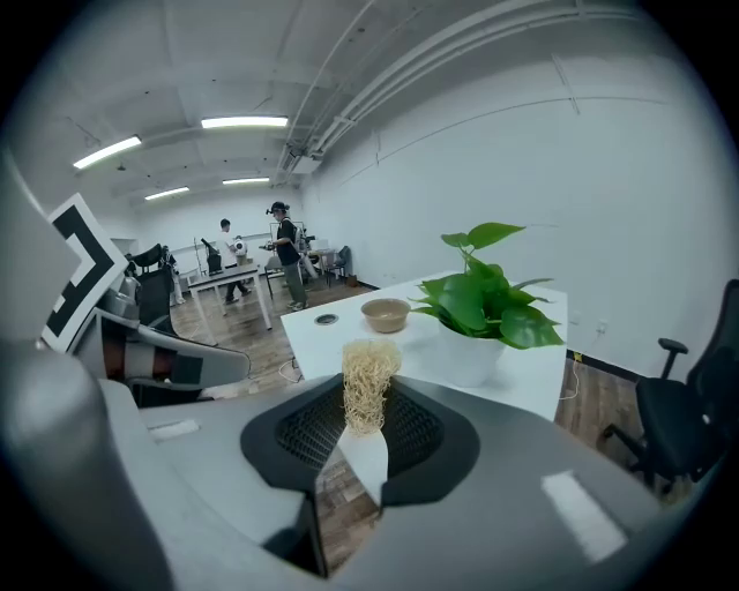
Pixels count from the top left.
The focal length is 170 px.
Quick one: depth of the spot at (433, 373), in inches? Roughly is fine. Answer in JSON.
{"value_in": 10}
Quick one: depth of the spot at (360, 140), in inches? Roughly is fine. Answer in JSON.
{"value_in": 91}
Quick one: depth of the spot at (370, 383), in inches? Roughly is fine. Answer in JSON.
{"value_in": 4}
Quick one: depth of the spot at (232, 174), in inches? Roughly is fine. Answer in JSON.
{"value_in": 133}
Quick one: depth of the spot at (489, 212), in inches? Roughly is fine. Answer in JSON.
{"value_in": 51}
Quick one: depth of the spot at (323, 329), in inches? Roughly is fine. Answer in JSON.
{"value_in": 17}
